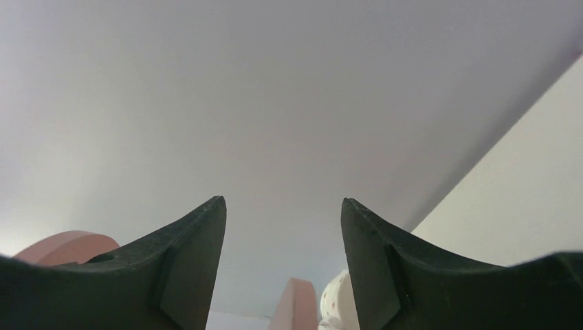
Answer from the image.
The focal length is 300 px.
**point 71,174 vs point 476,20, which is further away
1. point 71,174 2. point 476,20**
1

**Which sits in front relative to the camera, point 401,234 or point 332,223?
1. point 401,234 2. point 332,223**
1

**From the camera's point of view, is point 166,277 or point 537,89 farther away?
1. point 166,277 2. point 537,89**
2

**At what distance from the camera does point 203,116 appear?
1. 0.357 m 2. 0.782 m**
1

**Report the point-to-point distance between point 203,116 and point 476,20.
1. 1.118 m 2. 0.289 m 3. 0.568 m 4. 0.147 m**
2

